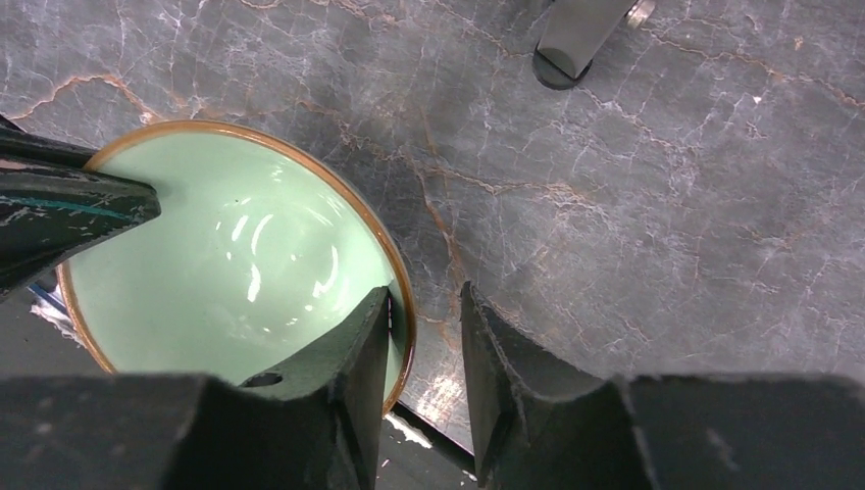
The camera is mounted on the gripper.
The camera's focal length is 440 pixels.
### With 0.031 m more along my pointing direction, would I still be short of the pale green bowl at column 214, row 288?
no

### Sideways adjustment for the pale green bowl at column 214, row 288? Report lengths in m.
left by 0.083

